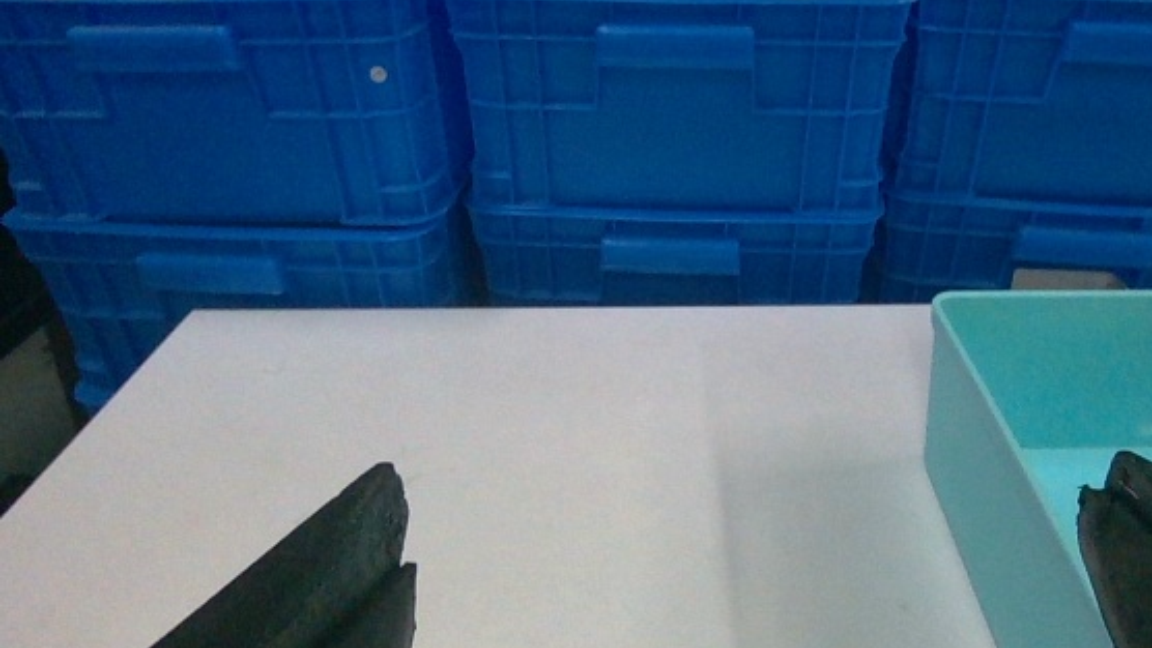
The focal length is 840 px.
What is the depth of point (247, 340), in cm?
56.5
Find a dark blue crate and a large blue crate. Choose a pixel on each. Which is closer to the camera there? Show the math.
Dark blue crate: at (545, 255), depth ≈ 64.5 cm
Large blue crate: at (707, 98), depth ≈ 57.6 cm
Compare the depths: 57.6 < 64.5
Closer: large blue crate
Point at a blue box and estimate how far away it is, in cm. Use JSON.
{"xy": [1061, 98], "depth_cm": 60.5}
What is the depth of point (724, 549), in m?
0.412
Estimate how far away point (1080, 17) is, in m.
0.575
